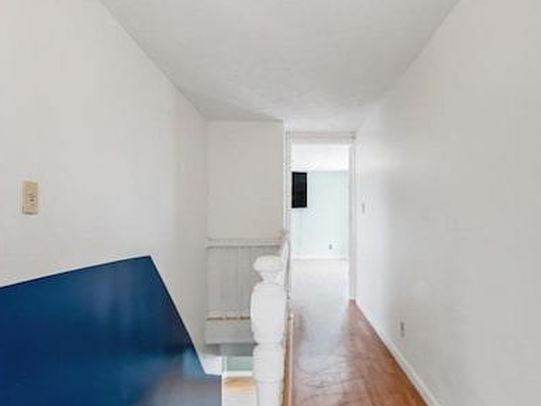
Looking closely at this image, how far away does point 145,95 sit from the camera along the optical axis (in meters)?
2.77

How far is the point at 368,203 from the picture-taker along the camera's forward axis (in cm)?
418

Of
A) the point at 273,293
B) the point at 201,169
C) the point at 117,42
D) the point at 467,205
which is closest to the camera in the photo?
the point at 273,293

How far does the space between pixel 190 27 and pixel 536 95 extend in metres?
1.85

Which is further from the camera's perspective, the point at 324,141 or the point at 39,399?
the point at 324,141

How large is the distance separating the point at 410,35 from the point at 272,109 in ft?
6.40

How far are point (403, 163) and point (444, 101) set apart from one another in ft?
2.69

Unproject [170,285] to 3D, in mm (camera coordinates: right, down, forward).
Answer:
(-809, 686, 3204)

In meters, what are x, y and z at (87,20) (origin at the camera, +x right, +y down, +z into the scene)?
(-0.87, -0.87, 1.99)

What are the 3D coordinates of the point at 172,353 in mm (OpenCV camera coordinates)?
(-777, 1211, 3075)

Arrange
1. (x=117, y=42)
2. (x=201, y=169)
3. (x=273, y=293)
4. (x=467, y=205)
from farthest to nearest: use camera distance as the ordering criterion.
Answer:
1. (x=201, y=169)
2. (x=117, y=42)
3. (x=467, y=205)
4. (x=273, y=293)

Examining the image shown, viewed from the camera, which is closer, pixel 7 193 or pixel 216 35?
pixel 7 193

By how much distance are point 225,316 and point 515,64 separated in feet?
12.5

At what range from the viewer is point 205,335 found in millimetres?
4317

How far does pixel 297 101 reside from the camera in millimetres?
3777

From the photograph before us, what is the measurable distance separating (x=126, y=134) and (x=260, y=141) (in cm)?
243

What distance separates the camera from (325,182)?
34.6 feet

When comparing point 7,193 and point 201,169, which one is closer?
point 7,193

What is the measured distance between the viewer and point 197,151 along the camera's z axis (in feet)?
13.8

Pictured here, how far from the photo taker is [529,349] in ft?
4.25

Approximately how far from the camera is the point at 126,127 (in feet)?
7.89

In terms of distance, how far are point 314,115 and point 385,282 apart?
6.42 feet

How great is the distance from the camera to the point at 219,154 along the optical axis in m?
4.70
